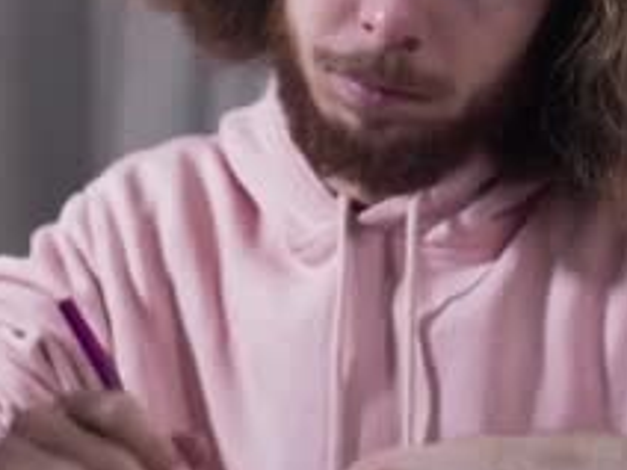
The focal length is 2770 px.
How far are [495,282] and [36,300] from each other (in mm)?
292

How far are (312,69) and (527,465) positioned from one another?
1.47 ft

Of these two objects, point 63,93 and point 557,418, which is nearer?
point 557,418

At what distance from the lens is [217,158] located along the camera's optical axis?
6.07ft

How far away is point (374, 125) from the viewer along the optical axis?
168 cm

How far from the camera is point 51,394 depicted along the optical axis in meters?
1.69

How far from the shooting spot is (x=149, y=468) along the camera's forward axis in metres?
1.22

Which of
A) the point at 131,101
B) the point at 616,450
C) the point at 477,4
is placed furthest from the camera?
the point at 131,101

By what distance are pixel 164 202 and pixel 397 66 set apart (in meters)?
0.23

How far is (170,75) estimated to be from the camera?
127 inches

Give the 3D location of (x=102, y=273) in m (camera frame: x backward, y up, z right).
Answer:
(-1.79, -0.02, -0.14)

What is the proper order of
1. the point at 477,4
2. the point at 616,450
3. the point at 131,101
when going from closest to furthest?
the point at 616,450
the point at 477,4
the point at 131,101

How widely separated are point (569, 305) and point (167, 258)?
273 millimetres

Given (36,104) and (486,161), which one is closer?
(486,161)

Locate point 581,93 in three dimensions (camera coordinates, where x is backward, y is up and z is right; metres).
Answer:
(-1.73, 0.09, 0.17)

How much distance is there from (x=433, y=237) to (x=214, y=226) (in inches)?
6.5

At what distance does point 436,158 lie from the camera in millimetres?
1713

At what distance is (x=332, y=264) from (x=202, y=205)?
0.13 m

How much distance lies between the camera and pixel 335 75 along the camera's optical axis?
1.66m

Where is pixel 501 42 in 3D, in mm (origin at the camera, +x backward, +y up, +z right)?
(-1699, 117, 115)

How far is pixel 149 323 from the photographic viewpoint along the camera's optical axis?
178cm

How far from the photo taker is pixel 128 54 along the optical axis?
10.7 feet

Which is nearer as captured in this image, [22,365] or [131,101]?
[22,365]
